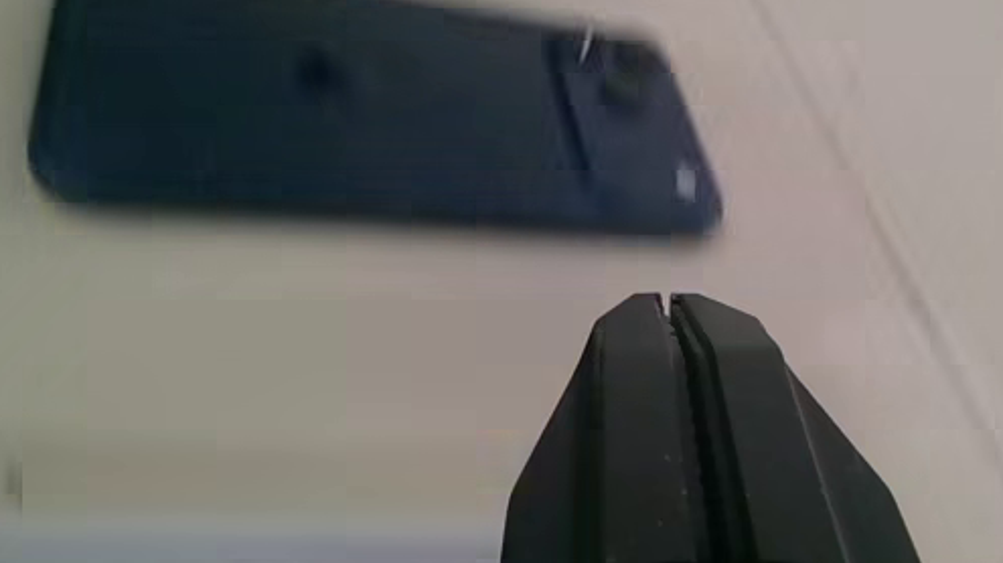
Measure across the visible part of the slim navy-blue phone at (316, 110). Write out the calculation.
Actual span ~ 17.2 cm
Edge pixels: (43, 67), (709, 173)
Apparent span = sqrt((709 - 43)**2 + (173 - 67)**2) = 674 px
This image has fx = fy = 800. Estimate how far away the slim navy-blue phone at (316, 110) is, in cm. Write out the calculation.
Distance = focal length * actual span / apparent span = 800 * 17.2 / 674 = 20.4 cm
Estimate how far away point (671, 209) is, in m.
0.228
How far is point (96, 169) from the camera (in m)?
0.165
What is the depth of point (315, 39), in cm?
21.1
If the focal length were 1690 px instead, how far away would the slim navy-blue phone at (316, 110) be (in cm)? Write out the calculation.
Distance = focal length * actual span / apparent span = 1690 * 17.2 / 674 = 43.1 cm
